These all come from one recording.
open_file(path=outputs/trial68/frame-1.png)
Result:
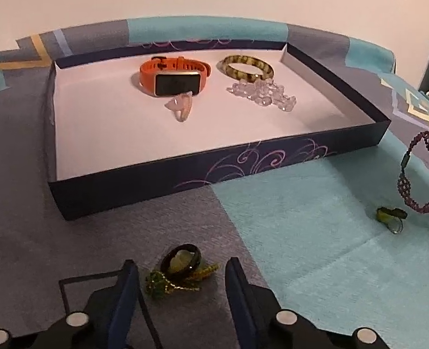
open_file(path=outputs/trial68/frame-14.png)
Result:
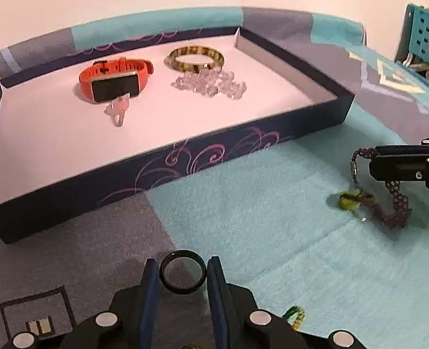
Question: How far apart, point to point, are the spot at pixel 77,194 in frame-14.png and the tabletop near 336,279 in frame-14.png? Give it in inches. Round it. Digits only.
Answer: 6

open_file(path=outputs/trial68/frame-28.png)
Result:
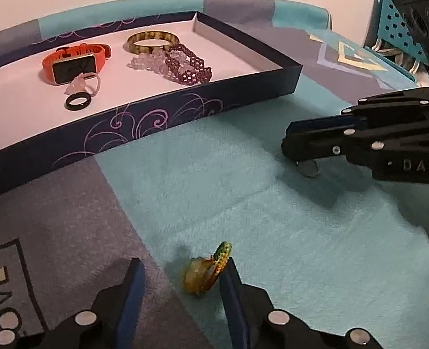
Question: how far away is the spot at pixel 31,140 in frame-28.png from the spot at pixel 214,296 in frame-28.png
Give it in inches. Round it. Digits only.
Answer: 5

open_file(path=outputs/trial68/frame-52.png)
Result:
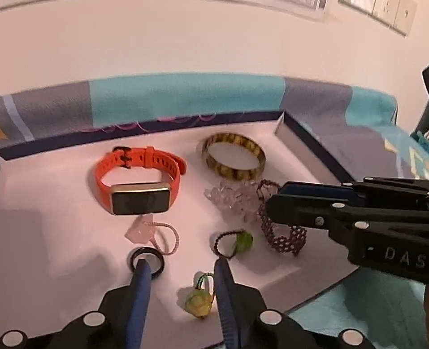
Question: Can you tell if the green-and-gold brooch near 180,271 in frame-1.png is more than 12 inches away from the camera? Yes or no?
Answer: no

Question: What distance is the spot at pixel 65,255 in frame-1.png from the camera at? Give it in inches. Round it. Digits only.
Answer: 5

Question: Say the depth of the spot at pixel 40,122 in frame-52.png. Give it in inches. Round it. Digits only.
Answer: 9

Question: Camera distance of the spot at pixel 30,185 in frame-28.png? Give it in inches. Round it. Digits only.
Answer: 6

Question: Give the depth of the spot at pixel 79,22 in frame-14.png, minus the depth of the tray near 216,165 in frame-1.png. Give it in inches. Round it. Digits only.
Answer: 5

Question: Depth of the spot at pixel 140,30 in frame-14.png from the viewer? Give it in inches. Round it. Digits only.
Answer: 13

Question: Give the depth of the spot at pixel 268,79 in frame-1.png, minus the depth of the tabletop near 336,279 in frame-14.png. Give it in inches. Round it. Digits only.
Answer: 6

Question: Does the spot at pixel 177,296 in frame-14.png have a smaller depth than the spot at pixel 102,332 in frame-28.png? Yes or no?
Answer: no

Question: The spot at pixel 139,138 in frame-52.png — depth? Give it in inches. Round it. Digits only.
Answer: 9

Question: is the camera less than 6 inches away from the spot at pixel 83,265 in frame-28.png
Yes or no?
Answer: yes

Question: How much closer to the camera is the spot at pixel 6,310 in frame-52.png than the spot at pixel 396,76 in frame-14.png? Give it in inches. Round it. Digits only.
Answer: 11

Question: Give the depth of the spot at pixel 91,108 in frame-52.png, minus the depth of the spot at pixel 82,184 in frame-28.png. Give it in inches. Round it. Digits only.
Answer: 4

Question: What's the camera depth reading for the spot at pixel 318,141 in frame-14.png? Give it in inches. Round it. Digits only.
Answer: 9

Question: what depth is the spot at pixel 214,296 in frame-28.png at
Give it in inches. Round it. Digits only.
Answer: 5

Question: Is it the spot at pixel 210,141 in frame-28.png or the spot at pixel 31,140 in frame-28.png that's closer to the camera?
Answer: spot at pixel 31,140 in frame-28.png

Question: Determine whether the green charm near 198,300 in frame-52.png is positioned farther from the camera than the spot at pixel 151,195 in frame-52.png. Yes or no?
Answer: no

